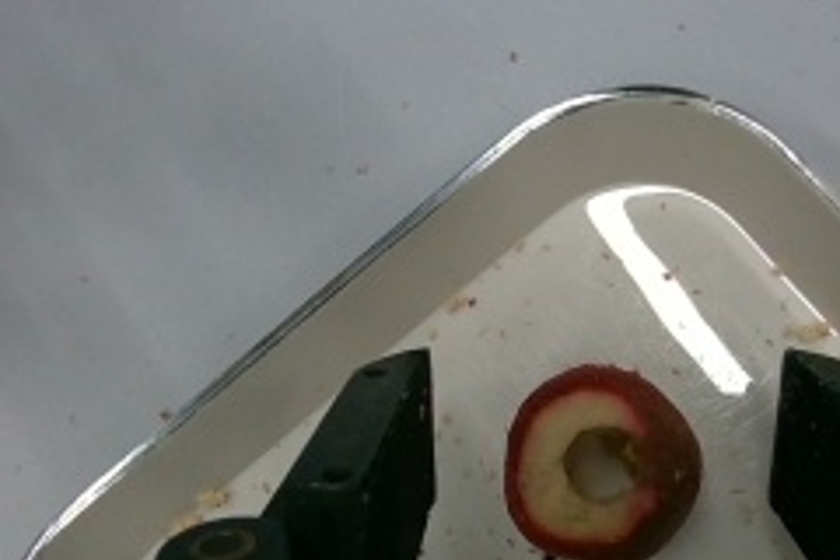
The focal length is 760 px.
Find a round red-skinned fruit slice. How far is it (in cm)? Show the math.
Position in the image: (603, 470)
Edges: (505, 465), (698, 465)
Apparent span = 698 - 505 = 193 px
Physical span ≈ 2.7 cm
Distance = focal length * physical span / apparent span = 760 * 2.7 / 193 = 10.6 cm
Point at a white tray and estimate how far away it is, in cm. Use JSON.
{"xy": [638, 243], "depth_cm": 12.8}
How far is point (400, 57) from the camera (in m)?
0.143
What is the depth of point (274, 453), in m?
0.133
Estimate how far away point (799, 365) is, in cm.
10.1
